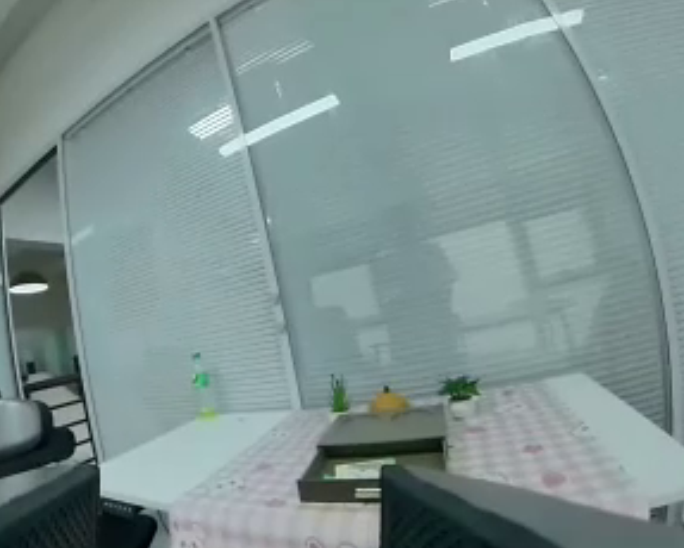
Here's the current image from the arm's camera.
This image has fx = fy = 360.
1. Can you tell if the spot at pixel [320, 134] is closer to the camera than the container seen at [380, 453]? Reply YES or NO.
NO
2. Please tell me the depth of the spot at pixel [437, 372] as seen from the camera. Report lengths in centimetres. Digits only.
102.1
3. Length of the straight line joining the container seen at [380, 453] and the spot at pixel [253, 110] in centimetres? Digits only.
114.7
